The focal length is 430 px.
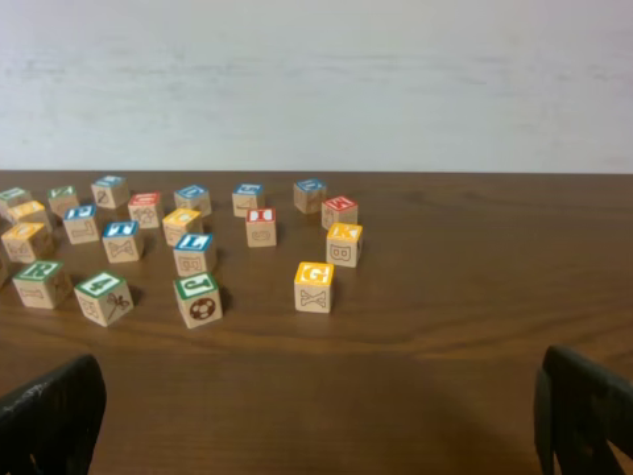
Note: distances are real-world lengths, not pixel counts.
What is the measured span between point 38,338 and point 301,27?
0.440 metres

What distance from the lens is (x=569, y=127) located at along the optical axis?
0.577 meters

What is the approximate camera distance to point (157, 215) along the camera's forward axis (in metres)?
0.482

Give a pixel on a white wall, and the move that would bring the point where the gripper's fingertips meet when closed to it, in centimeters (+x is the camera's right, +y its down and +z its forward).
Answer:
(318, 79), offset (0.3, -24.1, 46.3)

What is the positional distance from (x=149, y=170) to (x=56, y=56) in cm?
18.6

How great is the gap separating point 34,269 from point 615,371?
1.533ft

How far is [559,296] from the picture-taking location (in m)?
0.376

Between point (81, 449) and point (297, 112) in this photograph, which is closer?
point (81, 449)

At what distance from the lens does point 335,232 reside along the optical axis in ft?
1.350

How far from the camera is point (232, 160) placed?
620mm

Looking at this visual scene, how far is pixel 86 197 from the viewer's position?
556 mm

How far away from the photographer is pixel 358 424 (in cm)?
27.1

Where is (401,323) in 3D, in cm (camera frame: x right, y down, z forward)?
(6.9, 7.0, 34.9)

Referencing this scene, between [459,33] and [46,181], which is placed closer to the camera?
[459,33]

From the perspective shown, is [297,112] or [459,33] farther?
[297,112]

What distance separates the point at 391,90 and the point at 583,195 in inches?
11.07

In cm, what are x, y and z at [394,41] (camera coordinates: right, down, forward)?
(9.8, -24.4, 53.1)

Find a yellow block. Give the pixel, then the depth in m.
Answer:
(314, 285), 0.347 m

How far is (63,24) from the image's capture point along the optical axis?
0.535 metres
